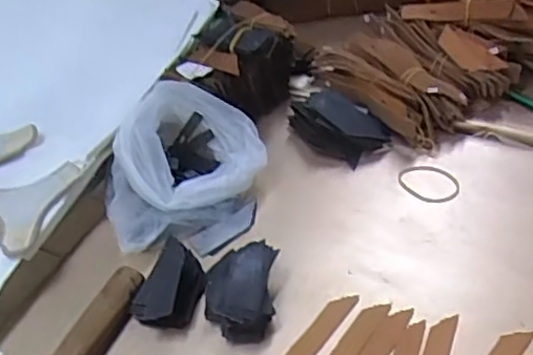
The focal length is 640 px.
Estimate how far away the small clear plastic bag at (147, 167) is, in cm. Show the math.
Opposite edges: (194, 85), (194, 253)
Actual size ~ 13.8 cm
Size in the image = 253 - 85 = 168 px
Depth = focal length * actual size / size in the image = 640 * 13.8 / 168 = 52.6 cm
